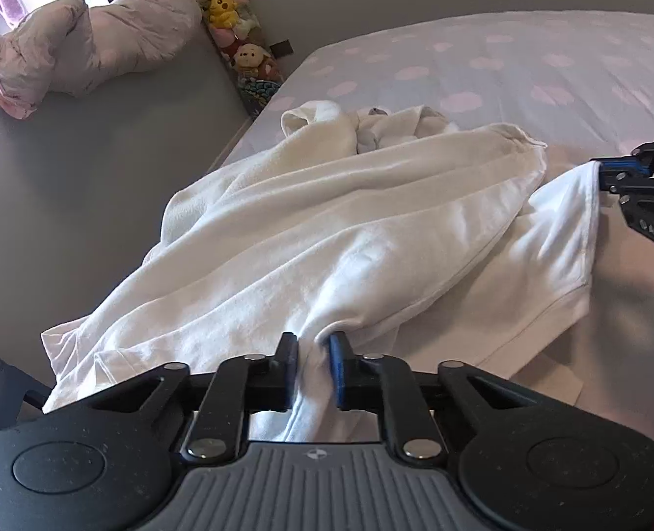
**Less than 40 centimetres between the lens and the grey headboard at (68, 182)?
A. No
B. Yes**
A. No

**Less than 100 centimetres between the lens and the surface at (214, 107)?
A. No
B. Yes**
A. No

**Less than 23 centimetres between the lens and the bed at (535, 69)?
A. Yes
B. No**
B. No

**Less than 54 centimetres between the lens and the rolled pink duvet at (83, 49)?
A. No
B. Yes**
A. No

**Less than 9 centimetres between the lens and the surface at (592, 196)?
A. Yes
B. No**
B. No

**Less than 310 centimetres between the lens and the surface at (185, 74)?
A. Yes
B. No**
A. Yes

